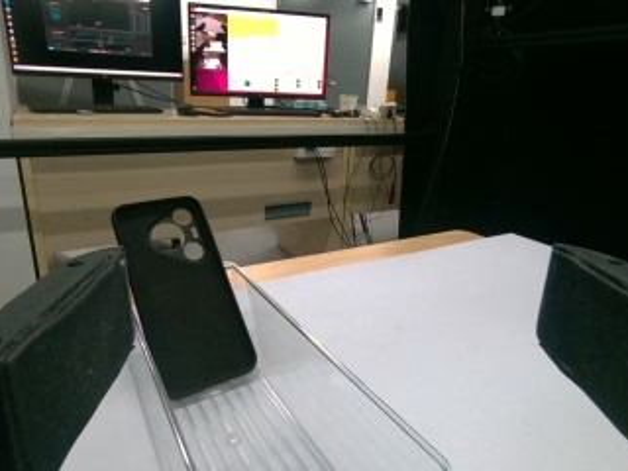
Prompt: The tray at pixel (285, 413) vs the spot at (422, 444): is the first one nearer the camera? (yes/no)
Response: No

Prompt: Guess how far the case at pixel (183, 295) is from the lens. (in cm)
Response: 34.3 cm

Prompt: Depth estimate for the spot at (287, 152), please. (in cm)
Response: 166.7 cm

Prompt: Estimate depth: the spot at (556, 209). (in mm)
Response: 1350 mm

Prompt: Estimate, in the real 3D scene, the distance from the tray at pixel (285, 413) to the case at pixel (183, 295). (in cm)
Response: 12.3 cm

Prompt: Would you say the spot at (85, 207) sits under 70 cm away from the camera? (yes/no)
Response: No

